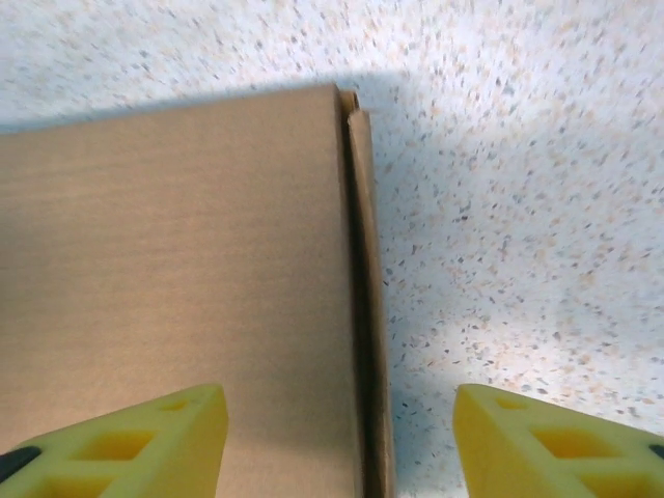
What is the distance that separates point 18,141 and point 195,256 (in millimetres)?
102

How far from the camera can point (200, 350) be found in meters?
0.141

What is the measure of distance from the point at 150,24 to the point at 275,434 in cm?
24.6

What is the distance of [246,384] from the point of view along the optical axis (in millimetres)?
135

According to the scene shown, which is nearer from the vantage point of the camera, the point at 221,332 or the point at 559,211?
the point at 221,332

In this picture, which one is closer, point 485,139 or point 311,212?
point 311,212

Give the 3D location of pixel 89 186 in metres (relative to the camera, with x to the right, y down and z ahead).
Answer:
(-0.098, -0.027, 0.162)

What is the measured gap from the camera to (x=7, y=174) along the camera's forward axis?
17.0 cm

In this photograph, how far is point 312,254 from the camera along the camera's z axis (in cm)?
14.1

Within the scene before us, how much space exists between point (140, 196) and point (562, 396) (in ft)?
0.629

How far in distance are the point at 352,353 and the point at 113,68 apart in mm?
228

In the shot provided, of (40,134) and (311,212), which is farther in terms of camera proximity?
(40,134)

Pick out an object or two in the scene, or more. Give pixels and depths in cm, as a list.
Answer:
- box (166,269): 14.9 cm

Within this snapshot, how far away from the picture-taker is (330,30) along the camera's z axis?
223 mm

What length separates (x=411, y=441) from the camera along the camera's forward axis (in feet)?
0.579

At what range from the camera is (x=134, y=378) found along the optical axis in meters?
0.144

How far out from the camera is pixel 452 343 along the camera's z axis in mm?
182

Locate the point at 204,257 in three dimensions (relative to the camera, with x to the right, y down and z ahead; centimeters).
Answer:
(-4.7, 0.2, 14.7)
